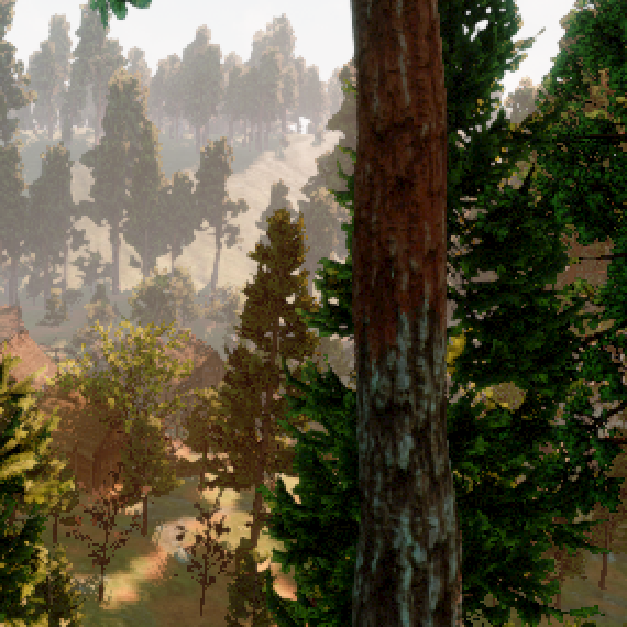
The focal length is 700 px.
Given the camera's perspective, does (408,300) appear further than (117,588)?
No

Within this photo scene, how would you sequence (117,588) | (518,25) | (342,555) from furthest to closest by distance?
(117,588), (342,555), (518,25)

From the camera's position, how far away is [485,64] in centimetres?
1495

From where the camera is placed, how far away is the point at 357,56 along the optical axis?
31.7 ft

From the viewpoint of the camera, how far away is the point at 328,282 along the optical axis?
18.0m

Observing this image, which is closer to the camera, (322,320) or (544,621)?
(322,320)

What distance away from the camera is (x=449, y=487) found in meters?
9.37

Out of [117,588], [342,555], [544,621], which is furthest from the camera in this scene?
[544,621]

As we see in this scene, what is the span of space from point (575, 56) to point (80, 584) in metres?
39.4

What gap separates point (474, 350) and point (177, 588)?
35.0 meters

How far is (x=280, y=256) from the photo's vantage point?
4493 centimetres

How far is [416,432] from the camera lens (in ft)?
30.1

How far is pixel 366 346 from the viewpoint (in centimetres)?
944

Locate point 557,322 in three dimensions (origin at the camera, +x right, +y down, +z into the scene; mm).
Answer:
(4724, 140, 15453)

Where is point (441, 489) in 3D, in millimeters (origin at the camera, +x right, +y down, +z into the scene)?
(1462, 2149, 9229)

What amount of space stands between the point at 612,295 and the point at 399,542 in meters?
10.5

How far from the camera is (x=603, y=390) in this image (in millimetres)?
15442

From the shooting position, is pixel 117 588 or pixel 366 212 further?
pixel 117 588

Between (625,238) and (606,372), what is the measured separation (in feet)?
9.38

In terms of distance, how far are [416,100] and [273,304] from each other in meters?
37.8

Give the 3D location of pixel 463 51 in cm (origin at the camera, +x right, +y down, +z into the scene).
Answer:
(290, -538, 1502)

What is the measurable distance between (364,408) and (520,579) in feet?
24.2

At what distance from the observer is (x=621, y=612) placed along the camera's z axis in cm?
4885
